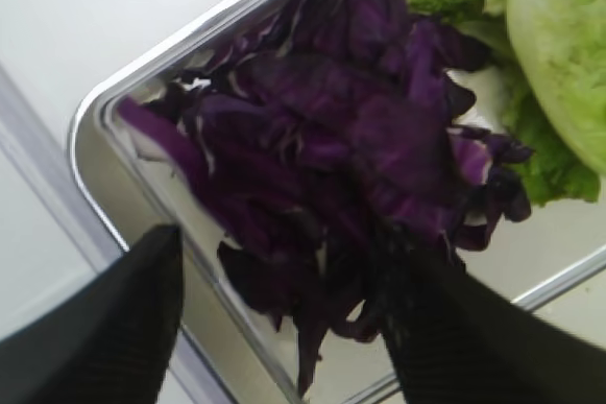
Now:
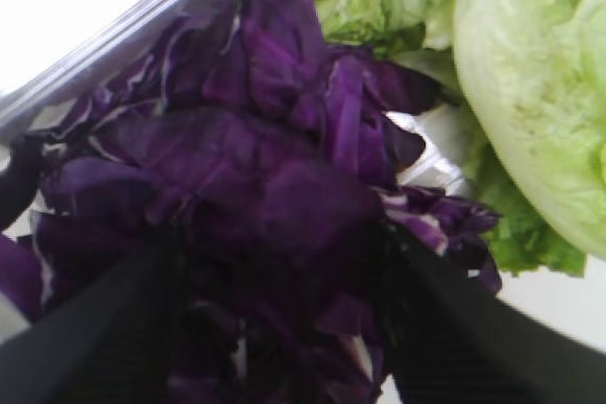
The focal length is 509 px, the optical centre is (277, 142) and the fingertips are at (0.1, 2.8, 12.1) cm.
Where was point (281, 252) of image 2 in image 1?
[369, 161]
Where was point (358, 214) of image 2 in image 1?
[427, 134]
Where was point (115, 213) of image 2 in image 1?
[240, 134]
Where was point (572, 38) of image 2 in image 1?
[594, 14]
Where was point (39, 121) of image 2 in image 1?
[192, 63]
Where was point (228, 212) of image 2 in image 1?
[330, 129]
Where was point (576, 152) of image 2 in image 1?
[594, 104]
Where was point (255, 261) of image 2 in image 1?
[346, 168]
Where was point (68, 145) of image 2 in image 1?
[211, 81]
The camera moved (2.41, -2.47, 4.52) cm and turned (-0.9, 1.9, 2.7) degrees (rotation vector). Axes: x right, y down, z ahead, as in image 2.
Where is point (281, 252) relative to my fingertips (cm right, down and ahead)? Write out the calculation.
In image 1: (369, 161)
Lens distortion: small
Corrected for the turn = (369, 161) rotated by (0.9, -1.9, -2.7) degrees = (352, 149)
Disparity in y = 149 − 252 = -103 px
Pixels from centre = 149 − 142 = 7 px
Depth = (focal length × move down − pixels from centre × move ahead) / disparity = (509 × (-2.47) − 7 × 4.52) / (-103) = (-1257.23 − 31.64) / (-103) = -1288.87 / (-103) = 12.5 cm
Right of the camera = (x − centre x) × depth / focal length = (281 − 277) × 12.5 / 509 = 0.1 cm
Down from the camera = (y − centre y) × depth / focal length = (252 − 142) × 12.5 / 509 = 2.7 cm
Offset = (right, down, depth) − fingertips = (0.1, 2.7, 12.5) − (0.1, 2.8, 12.1) = (0.0, -0.1, 0.4) cm
Between the fingers? yes
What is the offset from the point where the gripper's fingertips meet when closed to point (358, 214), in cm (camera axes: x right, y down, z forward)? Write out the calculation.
In image 1: (427, 134)
Lens distortion: small
Corrected for the turn = (427, 134) rotated by (0.9, -1.9, -2.7) degrees = (408, 120)
Disparity in y = 120 − 214 = -94 px
Pixels from centre = 120 − 142 = -22 px
Depth = (focal length × move down − pixels from centre × move ahead) / disparity = (509 × (-2.47) − (-22) × 4.52) / (-94) = (-1257.23 − (-99.44)) / (-94) = -1157.79 / (-94) = 12.3 cm
Right of the camera = (x − centre x) × depth / focal length = (358 − 277) × 12.3 / 509 = 2.0 cm
Down from the camera = (y − centre y) × depth / focal length = (214 − 142) × 12.3 / 509 = 1.7 cm
Offset = (right, down, depth) − fingertips = (2.0, 1.7, 12.3) − (0.1, 2.8, 12.1) = (1.9, -1.1, 0.2) cm
Between the fingers? maybe
